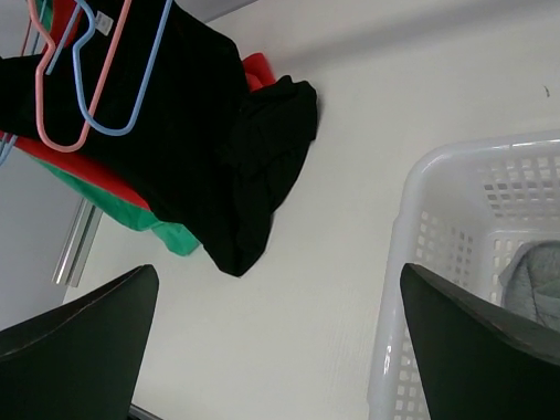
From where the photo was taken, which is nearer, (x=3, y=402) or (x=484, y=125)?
(x=3, y=402)

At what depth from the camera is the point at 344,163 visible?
53.2 centimetres

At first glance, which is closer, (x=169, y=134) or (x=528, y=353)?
(x=528, y=353)

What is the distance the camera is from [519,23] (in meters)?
0.454

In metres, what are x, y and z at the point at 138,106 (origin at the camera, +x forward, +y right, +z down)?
(0.462, -0.151, -0.110)

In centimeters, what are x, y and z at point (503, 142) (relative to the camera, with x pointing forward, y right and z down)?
(31.3, 16.3, -4.9)

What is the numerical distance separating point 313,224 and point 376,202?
0.084 meters

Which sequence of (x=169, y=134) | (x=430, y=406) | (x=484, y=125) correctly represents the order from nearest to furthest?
(x=430, y=406) → (x=484, y=125) → (x=169, y=134)

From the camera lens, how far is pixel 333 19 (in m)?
0.641

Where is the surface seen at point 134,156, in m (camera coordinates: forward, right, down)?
(0.476, -0.160, -0.059)

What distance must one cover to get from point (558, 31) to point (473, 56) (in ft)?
0.262

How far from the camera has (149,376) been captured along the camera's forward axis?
24.13 inches

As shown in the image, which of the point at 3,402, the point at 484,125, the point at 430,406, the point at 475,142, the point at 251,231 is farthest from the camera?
the point at 251,231

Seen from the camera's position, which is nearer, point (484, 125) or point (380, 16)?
point (484, 125)

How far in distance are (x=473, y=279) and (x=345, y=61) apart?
0.353 m

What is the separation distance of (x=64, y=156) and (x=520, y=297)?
1.641 ft

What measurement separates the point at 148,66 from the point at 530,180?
38.4 cm

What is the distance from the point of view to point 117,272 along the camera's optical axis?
0.758 meters

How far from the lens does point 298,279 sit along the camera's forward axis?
510mm

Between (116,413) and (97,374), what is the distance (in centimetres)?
1.9

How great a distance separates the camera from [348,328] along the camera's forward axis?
0.448 meters

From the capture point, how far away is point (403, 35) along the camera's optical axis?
0.547 metres

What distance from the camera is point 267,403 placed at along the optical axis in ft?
1.562
